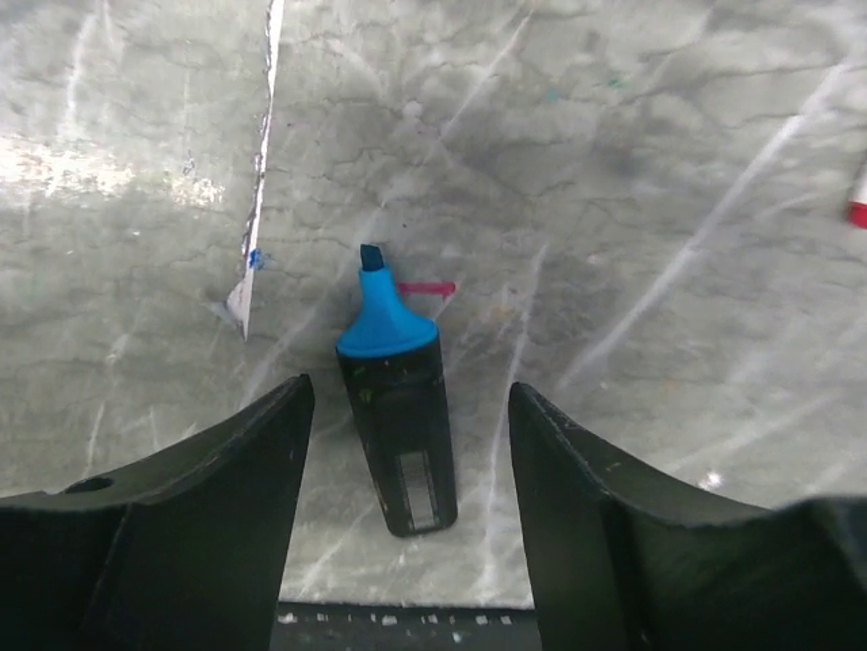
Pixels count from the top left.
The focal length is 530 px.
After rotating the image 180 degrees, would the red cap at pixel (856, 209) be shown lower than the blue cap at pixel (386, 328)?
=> yes
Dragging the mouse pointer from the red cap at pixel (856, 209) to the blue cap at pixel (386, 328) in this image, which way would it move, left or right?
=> left
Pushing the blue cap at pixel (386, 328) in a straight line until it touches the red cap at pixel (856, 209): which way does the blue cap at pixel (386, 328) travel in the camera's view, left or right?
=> right
